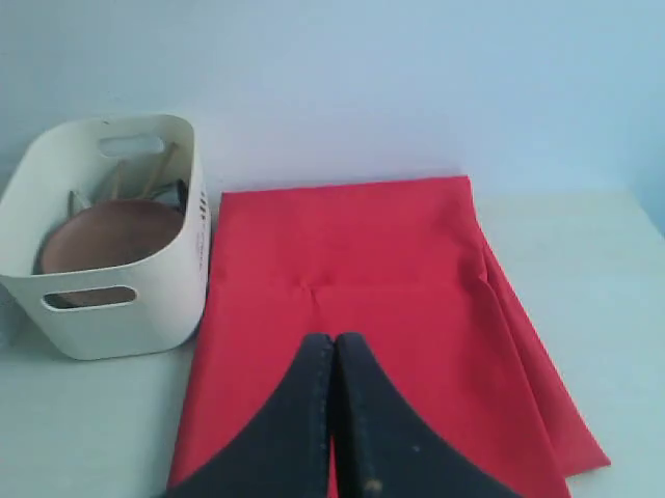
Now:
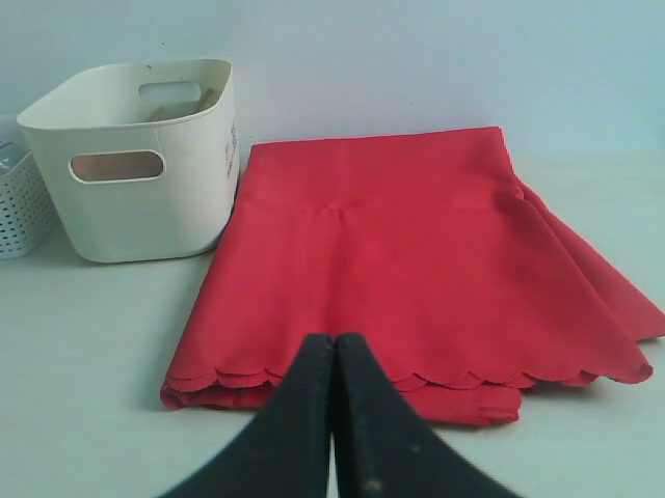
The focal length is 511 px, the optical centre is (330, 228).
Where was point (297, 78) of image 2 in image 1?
[266, 132]
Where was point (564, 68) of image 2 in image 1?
[536, 124]
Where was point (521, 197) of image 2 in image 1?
[484, 279]
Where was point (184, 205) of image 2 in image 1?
[160, 316]
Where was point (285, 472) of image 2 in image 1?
on the gripper
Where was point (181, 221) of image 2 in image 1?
[158, 327]
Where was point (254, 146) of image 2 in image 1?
[224, 195]
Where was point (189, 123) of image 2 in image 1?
[160, 257]
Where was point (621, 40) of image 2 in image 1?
[595, 100]
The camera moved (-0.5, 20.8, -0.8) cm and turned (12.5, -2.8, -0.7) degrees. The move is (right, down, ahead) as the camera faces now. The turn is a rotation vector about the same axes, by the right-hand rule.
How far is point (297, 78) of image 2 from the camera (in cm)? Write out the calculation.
In image 1: (266, 132)
Lens distortion: small
Corrected for the turn = (266, 132) rotated by (-12.5, 2.8, 0.7) degrees = (293, 244)
Disparity in y = 244 - 78 = 166 px
Pixels from centre = 244 - 228 = 16 px
Depth = (focal length * move down - pixels from centre * move ahead) / disparity = (511 * 20.8 - 16 * (-0.8)) / 166 = (10628.8 - (-12.8)) / 166 = 10641.6 / 166 = 64.1 cm
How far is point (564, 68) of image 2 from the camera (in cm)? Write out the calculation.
In image 1: (536, 124)
Lens distortion: small
Corrected for the turn = (536, 124) rotated by (-12.5, 2.8, 0.7) degrees = (562, 239)
Disparity in y = 239 - 68 = 171 px
Pixels from centre = 239 - 228 = 11 px
Depth = (focal length * move down - pixels from centre * move ahead) / disparity = (511 * 20.8 - 11 * (-0.8)) / 171 = (10628.8 - (-8.8)) / 171 = 10637.6 / 171 = 62.2 cm
